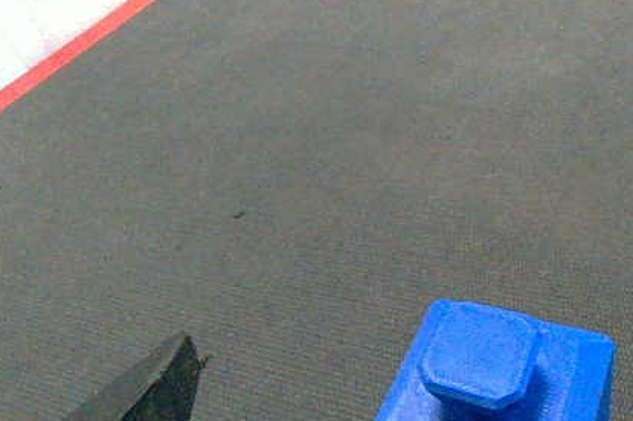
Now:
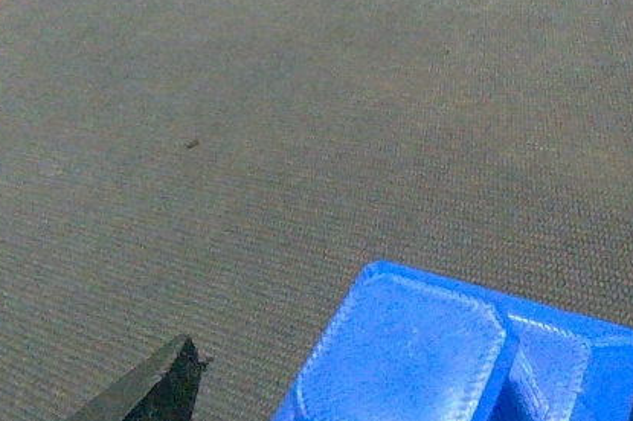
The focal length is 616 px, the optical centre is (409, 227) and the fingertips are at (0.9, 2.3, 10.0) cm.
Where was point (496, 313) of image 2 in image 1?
[529, 322]
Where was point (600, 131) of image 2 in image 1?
[574, 202]
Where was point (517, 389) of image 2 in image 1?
[539, 369]
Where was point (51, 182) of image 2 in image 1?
[117, 247]
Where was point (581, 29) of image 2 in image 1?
[555, 119]
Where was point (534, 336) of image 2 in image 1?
[547, 338]
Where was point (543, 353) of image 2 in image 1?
[552, 348]
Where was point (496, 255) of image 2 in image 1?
[500, 299]
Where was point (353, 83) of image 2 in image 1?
[372, 163]
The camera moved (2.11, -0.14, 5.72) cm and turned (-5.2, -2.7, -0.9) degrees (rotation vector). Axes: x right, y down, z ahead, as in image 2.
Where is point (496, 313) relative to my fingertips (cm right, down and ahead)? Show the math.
Same point in image 1: (529, 322)
Lens distortion: small
Without the rotation = (529, 322) rotated by (5.2, 2.7, 0.9) degrees = (557, 268)
Disparity in x = 557 - 496 = 61 px
Pixels from centre = 557 - 409 = 148 px
Depth = (focal length × move right - pixels from centre × move ahead) / disparity = (616 × 2.11 - 148 × 5.72) / 61 = (1299.76 - 846.56) / 61 = 453.2 / 61 = 7.4 cm
Right of the camera = (x - centre x) × depth / focal length = (496 - 409) × 7.4 / 616 = 1.0 cm
Down from the camera = (y - centre y) × depth / focal length = (313 - 227) × 7.4 / 616 = 1.0 cm
From the fingertips = (right, down, depth) - fingertips = (1.0, 1.0, 7.4) - (0.9, 2.3, 10.0) = (0.1, -1.3, -2.6) cm
Between the fingers? no
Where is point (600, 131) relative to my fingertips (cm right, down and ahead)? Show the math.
Same point in image 1: (574, 202)
Lens distortion: small
Without the rotation = (574, 202) rotated by (5.2, 2.7, 0.9) degrees = (608, 148)
Disparity in y = 148 - 131 = 17 px
Pixels from centre = 148 - 227 = -79 px
Depth = (focal length × move down - pixels from centre × move ahead) / disparity = (616 × (-0.14) - (-79) × 5.72) / 17 = (-86.24 - (-451.88)) / 17 = 365.64 / 17 = 21.5 cm
Right of the camera = (x - centre x) × depth / focal length = (600 - 409) × 21.5 / 616 = 6.7 cm
Down from the camera = (y - centre y) × depth / focal length = (131 - 227) × 21.5 / 616 = -3.4 cm
From the fingertips = (right, down, depth) - fingertips = (6.7, -3.4, 21.5) - (0.9, 2.3, 10.0) = (5.8, -5.7, 11.5) cm
Between the fingers? no
